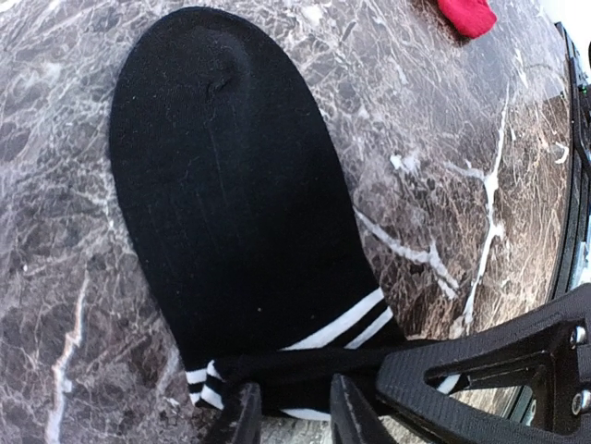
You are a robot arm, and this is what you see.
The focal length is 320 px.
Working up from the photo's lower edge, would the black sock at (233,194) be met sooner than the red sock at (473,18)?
yes
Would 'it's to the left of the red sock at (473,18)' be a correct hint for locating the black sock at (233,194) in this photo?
yes
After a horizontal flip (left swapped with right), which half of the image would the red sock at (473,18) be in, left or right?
left
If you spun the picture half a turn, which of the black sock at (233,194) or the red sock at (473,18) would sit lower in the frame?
the red sock
